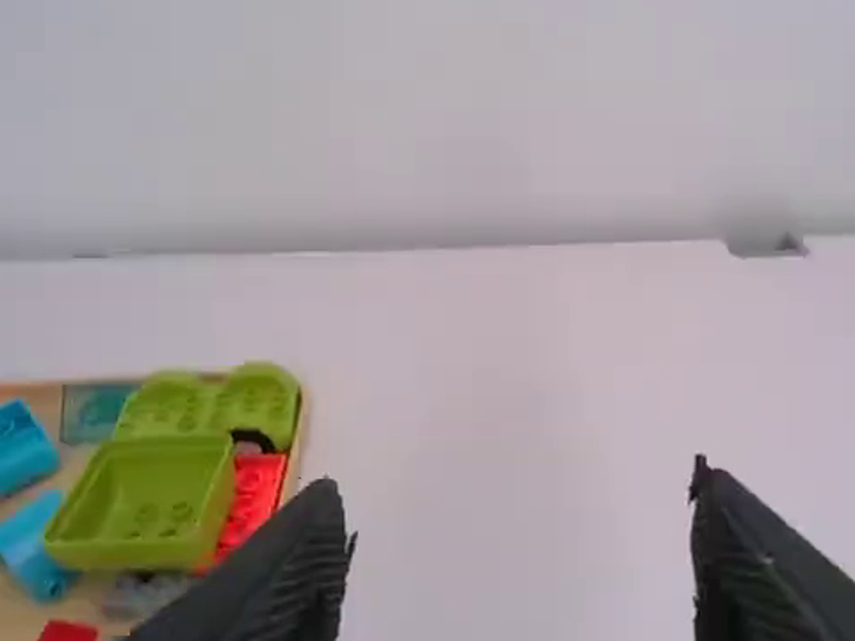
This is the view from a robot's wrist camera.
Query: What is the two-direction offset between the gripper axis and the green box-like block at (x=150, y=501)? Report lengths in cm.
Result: 17.4 cm to the left, 17.6 cm down
